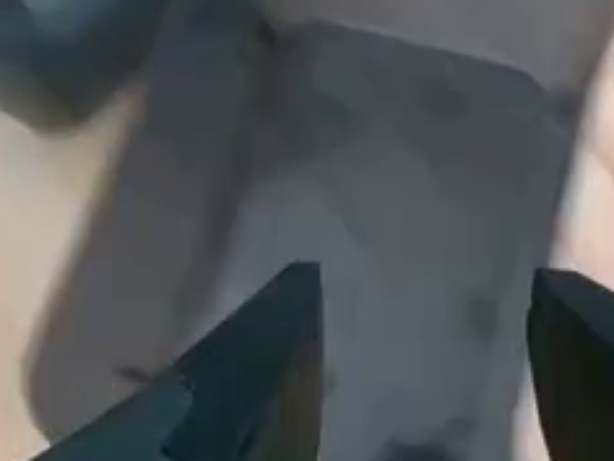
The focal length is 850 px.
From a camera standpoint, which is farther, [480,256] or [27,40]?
[480,256]

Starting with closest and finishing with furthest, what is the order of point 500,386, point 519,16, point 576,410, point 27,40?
point 576,410, point 27,40, point 500,386, point 519,16

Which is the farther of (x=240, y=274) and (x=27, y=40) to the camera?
(x=240, y=274)

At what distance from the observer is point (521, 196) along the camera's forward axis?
325 mm

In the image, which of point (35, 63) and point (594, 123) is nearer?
point (35, 63)

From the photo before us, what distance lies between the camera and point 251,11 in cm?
36.0

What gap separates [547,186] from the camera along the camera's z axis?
325 mm

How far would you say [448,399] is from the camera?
308 millimetres

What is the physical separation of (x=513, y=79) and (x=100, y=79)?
0.547ft

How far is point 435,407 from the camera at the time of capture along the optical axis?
1.010ft

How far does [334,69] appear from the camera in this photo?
348mm

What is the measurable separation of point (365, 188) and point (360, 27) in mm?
73

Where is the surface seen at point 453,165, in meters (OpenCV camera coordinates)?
(0.059, -0.026, 0.332)

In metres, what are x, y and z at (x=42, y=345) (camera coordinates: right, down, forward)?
(-0.099, 0.042, 0.330)

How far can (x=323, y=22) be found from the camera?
1.164 feet

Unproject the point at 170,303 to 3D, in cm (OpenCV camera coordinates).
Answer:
(-5.1, 2.7, 32.9)

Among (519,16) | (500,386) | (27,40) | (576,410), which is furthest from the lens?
(519,16)

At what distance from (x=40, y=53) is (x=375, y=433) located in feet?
0.579

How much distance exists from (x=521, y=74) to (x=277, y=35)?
104mm

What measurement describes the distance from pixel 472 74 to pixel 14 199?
193mm

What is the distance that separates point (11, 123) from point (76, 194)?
0.044 m

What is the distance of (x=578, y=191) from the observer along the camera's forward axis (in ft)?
1.061

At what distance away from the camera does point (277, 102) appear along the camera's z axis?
1.138 ft
